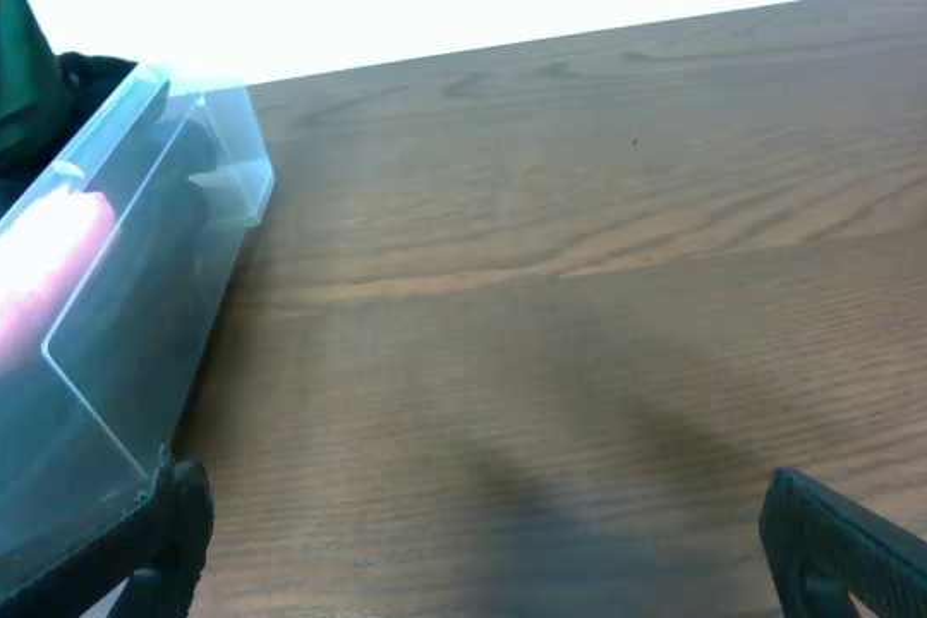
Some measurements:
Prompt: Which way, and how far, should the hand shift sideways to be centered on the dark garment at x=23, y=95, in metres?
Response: 0.22 metres to the left

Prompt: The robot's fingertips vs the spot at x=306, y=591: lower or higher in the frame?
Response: higher

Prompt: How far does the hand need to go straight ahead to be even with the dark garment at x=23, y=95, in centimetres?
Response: 21 centimetres

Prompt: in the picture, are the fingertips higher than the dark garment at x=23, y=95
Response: no

